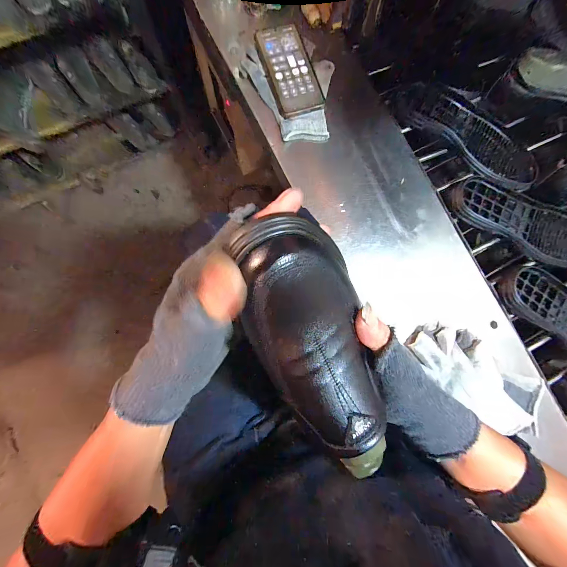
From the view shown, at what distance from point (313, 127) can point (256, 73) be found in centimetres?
13.4

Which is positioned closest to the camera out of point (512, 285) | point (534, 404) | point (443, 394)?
point (443, 394)

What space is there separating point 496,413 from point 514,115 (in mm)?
521

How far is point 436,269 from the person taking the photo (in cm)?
44.1

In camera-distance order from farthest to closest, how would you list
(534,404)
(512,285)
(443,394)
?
1. (512,285)
2. (534,404)
3. (443,394)

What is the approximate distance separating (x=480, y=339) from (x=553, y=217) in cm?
28.2

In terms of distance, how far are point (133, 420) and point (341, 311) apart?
0.174 meters

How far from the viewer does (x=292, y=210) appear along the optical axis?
0.171m

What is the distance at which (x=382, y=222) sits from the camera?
0.448 meters

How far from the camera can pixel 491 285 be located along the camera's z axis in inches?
18.84

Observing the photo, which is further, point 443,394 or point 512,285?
point 512,285

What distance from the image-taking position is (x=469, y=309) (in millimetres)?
439

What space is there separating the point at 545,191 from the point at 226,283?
61.9 centimetres

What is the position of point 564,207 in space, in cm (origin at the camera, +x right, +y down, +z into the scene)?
(50.3, -13.5, 47.9)

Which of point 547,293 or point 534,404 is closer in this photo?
point 534,404

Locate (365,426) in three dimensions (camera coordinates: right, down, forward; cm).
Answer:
(5.9, 10.4, 19.3)

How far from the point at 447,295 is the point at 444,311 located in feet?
0.089

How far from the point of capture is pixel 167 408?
209 millimetres

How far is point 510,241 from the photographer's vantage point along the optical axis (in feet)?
1.528

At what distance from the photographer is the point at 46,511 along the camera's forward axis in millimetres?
208

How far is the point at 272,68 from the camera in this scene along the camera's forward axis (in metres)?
0.445

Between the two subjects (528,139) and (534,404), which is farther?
(528,139)

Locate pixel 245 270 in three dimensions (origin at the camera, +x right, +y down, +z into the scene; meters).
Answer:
(-0.022, -0.007, 0.155)
